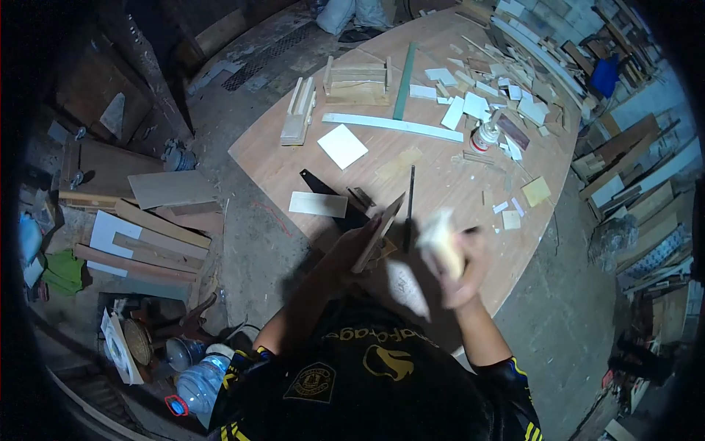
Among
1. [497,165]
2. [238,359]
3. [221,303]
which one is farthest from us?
[221,303]

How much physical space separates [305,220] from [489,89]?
3.369ft

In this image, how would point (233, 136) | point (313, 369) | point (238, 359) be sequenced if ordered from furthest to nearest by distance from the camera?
point (233, 136) > point (238, 359) > point (313, 369)

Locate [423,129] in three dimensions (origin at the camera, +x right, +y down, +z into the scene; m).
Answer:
(0.221, -0.375, 0.782)

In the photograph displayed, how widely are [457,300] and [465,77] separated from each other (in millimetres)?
1056

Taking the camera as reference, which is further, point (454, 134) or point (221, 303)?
point (221, 303)

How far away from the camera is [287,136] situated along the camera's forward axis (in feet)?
2.342

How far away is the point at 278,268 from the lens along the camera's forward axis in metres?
1.433

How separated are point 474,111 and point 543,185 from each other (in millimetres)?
453

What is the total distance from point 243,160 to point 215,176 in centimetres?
116.6

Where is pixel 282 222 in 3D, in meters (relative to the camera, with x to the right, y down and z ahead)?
(-0.578, -0.038, 1.513)

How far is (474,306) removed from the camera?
31.4cm

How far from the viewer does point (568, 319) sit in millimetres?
1478

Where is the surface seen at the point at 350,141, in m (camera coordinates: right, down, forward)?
(-0.052, -0.309, 0.761)

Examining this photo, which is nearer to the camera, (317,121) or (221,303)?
(317,121)

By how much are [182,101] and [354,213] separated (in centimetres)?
261.9

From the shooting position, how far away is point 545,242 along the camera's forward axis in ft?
5.027

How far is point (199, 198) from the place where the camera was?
1.441 m

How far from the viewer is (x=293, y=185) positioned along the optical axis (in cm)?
76.1

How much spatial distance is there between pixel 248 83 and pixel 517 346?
3545mm

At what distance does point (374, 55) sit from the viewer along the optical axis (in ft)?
2.909

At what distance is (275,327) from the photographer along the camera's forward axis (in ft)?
1.127

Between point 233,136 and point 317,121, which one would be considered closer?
point 317,121
